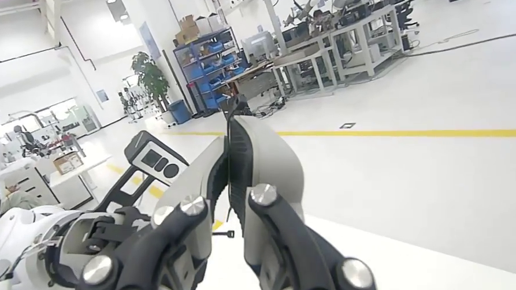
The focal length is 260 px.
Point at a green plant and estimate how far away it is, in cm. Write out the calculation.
Location: (152, 80)
Edges: (133, 57), (166, 97)
Size in the image = √((166 - 133)² + (97 - 57)²) = 52 px
True size ≈ 112.2 cm
Distance from the camera = focal length · true size / size in the image = 260 · 112.2 / 52 = 561.0 cm
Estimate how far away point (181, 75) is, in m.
5.399
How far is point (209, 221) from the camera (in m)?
0.086
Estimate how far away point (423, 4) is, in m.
6.072
